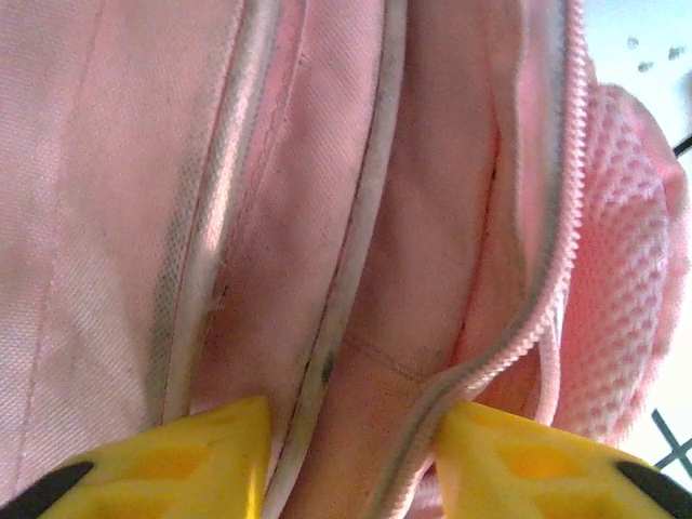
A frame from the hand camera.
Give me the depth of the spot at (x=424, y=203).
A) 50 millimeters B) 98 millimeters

B)

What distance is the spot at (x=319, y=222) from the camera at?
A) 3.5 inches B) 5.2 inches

A)

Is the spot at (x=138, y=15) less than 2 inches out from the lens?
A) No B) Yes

A)

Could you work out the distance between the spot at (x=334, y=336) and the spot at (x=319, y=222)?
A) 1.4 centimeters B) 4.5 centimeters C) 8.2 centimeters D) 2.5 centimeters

D)

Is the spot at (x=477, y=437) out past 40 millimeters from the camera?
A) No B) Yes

B)

